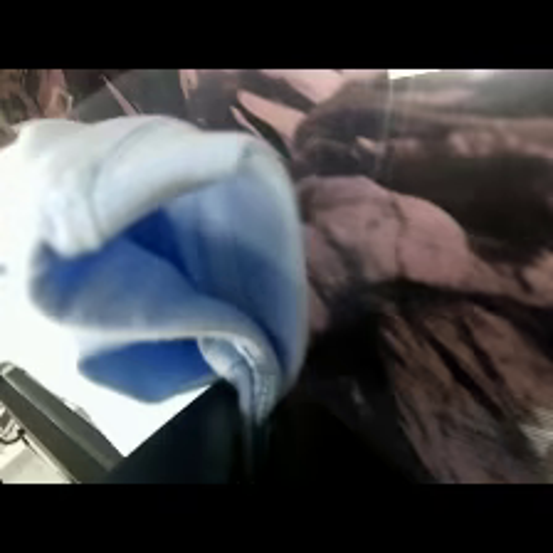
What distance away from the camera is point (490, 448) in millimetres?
144

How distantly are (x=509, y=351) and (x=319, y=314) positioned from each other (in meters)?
0.06

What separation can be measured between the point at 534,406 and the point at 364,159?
2.58 inches

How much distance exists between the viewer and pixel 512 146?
3.66 inches

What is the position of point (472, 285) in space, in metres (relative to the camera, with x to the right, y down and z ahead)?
(0.048, -0.005, 0.117)

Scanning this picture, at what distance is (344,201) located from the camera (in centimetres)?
12.9

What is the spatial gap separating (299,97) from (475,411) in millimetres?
86

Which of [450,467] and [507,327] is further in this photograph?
[450,467]

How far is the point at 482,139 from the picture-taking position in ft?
0.32

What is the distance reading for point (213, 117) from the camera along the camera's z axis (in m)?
0.14

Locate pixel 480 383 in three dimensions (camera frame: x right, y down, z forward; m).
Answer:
(0.056, 0.018, 0.133)

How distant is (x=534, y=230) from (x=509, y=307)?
0.02 meters

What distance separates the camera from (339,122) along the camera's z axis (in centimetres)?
11.6

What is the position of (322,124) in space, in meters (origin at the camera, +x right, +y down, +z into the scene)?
(0.017, -0.039, 0.120)

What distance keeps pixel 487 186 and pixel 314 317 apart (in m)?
0.07

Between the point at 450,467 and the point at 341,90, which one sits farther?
the point at 450,467

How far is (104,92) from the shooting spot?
0.18 metres

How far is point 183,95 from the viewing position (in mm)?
149

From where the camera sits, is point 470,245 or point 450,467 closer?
point 470,245

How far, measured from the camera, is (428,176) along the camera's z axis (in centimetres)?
10.9
